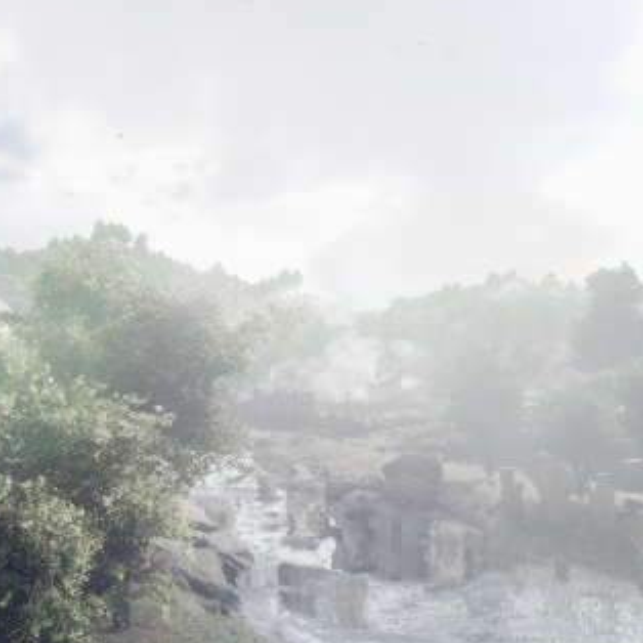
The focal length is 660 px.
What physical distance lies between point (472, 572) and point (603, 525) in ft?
30.4

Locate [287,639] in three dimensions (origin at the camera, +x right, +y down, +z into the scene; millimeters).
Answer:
(-1741, 15399, 34380)

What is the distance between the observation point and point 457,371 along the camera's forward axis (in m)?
68.2

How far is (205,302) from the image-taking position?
21195 millimetres

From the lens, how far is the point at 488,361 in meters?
68.9

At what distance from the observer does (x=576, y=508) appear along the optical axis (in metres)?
52.0

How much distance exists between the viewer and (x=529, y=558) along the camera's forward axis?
154 ft

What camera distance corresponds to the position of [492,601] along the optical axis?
143ft

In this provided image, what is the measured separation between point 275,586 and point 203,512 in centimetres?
907

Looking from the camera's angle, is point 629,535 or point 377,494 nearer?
point 629,535

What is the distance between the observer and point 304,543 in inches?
2240

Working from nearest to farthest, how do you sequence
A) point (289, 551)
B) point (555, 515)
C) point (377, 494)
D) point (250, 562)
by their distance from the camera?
1. point (250, 562)
2. point (555, 515)
3. point (289, 551)
4. point (377, 494)

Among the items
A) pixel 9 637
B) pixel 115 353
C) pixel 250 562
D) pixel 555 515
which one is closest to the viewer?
pixel 9 637

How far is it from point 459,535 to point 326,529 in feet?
40.3

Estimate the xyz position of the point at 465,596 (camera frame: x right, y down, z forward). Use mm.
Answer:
(9191, 17396, 45008)

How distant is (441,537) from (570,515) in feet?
29.6

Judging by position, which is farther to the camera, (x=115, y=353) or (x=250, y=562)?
(x=250, y=562)

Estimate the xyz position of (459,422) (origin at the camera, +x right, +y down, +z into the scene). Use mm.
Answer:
(13466, 9589, 66587)

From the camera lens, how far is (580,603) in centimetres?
4018

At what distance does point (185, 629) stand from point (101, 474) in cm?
1510

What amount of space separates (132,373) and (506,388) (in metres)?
53.3

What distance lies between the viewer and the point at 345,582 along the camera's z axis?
40.5m

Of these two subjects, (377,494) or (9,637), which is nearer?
(9,637)
